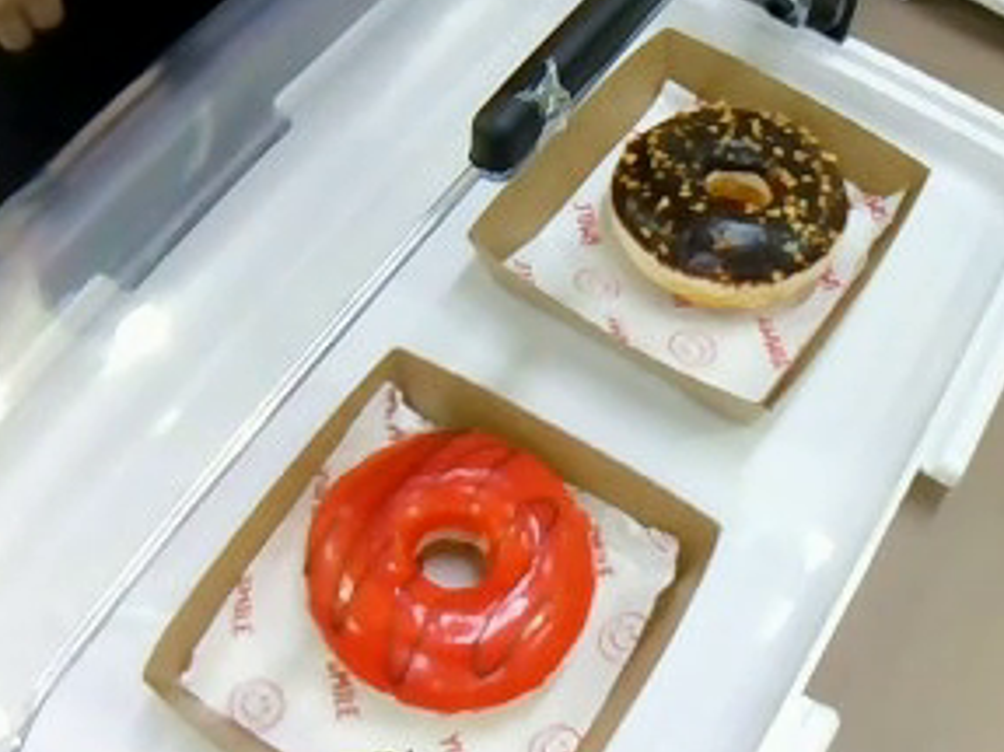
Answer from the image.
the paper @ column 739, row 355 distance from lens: 477 millimetres
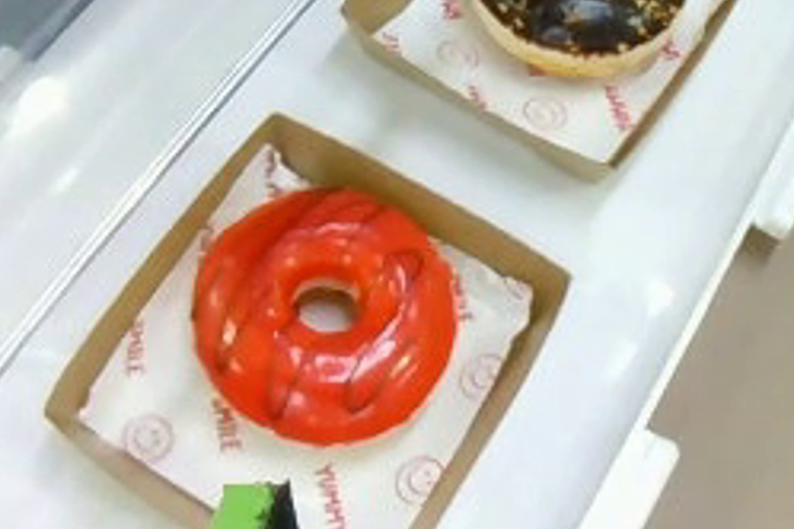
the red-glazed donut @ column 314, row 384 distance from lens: 368 millimetres
